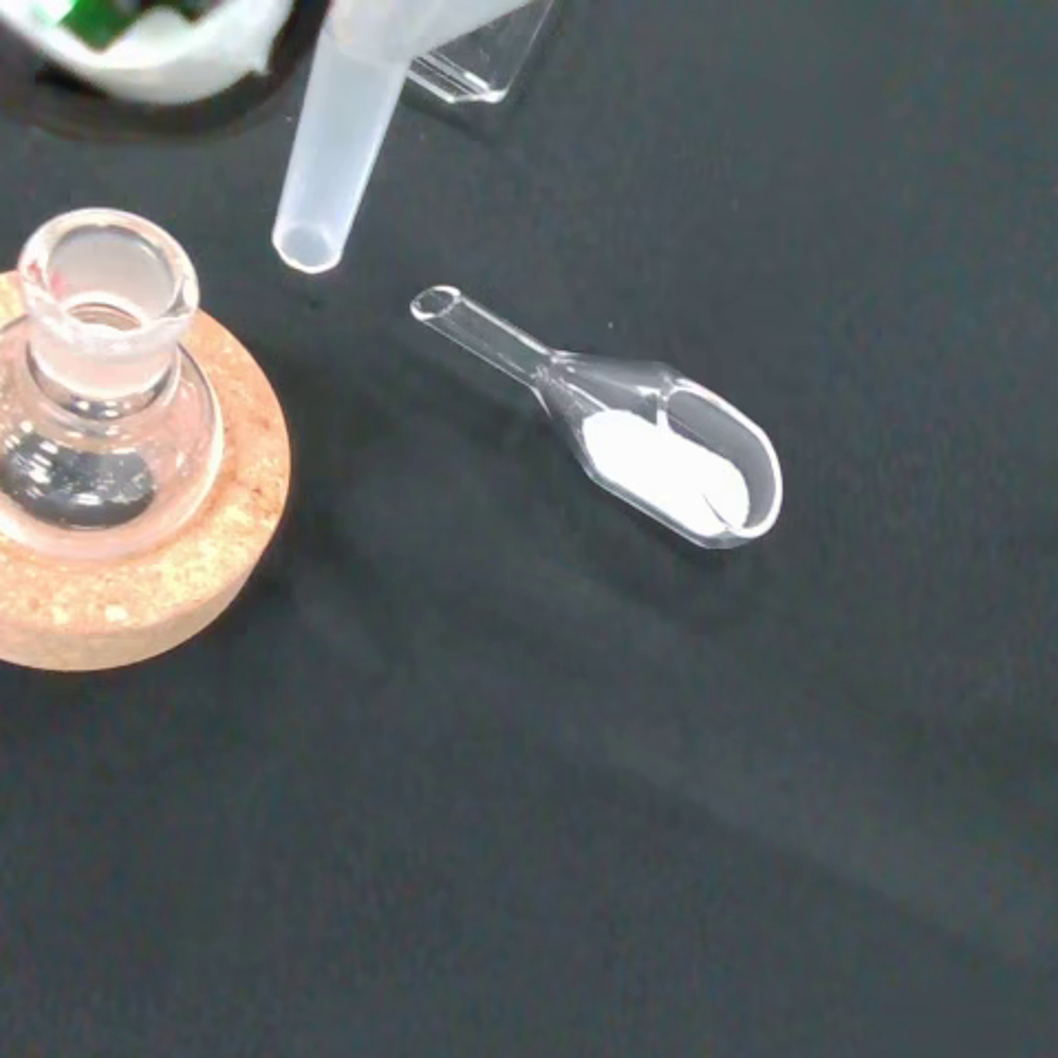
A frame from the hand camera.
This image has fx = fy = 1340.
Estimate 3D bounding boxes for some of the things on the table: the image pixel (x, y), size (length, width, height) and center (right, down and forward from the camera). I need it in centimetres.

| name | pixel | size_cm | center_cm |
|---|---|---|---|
| clear glass scoop | [653, 437] | [10.4, 2.9, 2.6] | [1.8, -2.8, 33.9] |

